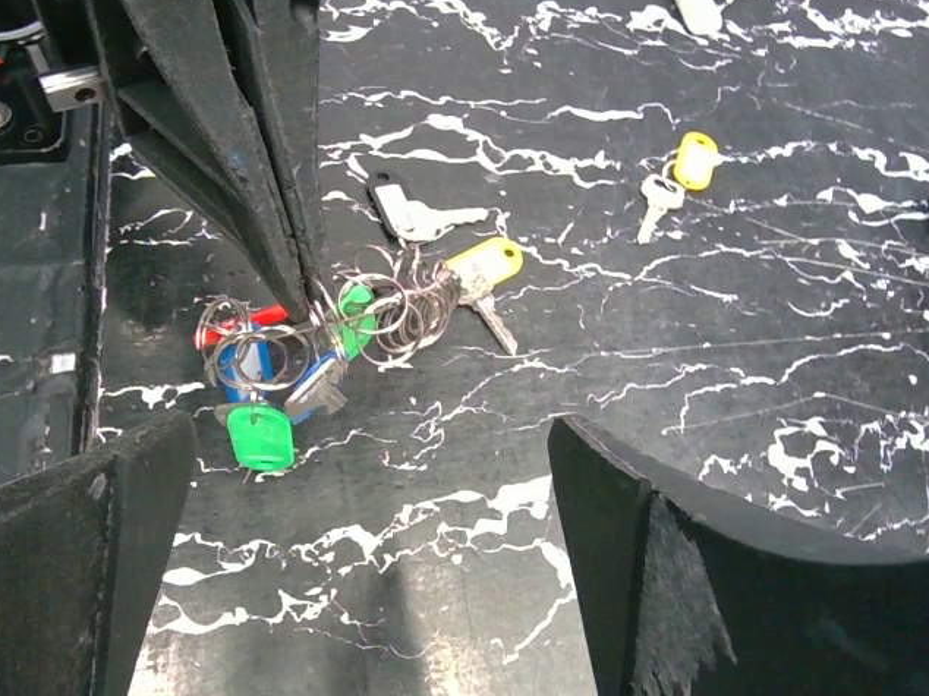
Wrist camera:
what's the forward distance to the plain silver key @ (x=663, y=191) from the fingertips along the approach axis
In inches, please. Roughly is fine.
9 in or so.
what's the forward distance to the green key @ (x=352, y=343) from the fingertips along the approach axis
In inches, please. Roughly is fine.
2 in or so.
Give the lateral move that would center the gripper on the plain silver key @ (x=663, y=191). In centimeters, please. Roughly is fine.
16 cm to the right, more or less.
